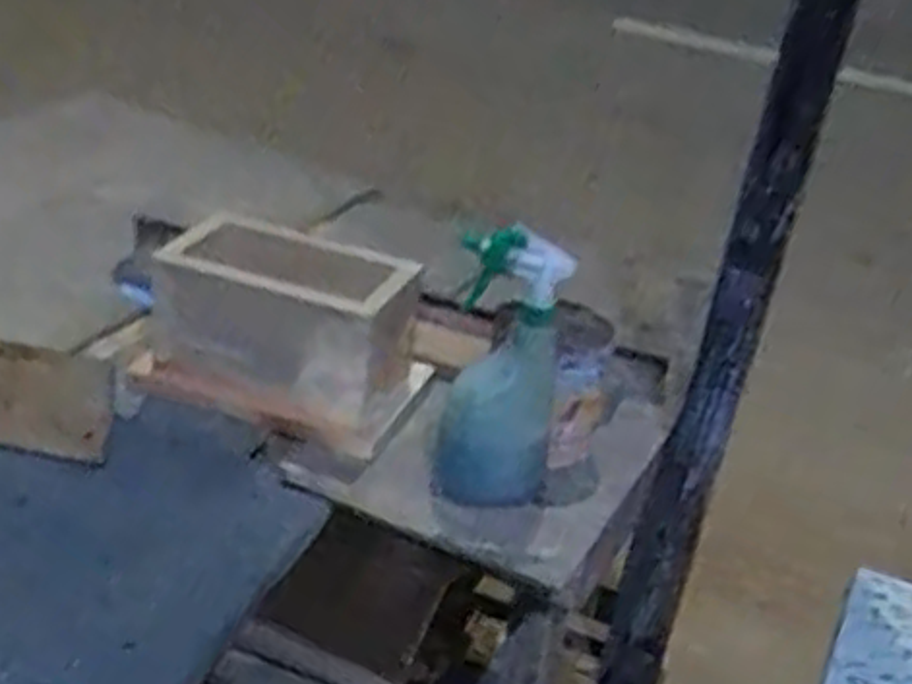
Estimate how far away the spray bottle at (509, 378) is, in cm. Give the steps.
Opposite edges: (521, 225), (480, 506)
Actual size ≈ 26.9 cm
Size in pixels = sqrt((521 - 480)^2 + (506 - 225)^2) = 284 px
Focal length ≈ 1170 px
Depth = focal length * actual size / size in pixels = 1170 * 26.9 / 284 = 110.8 cm
